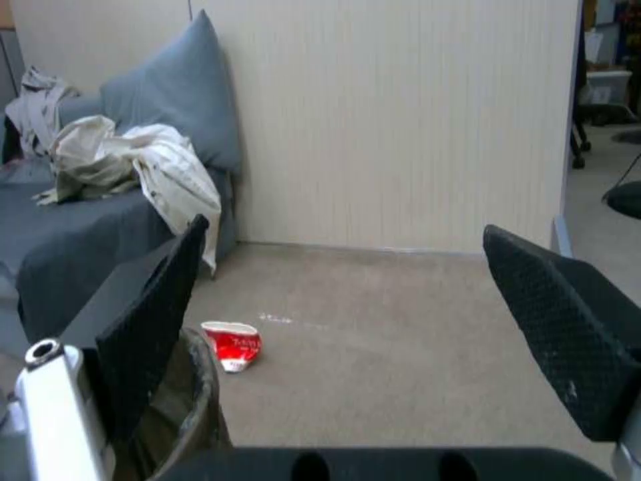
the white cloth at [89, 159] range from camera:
1294 millimetres
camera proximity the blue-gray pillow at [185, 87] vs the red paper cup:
the red paper cup
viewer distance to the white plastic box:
2863 millimetres
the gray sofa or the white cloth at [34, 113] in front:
the gray sofa
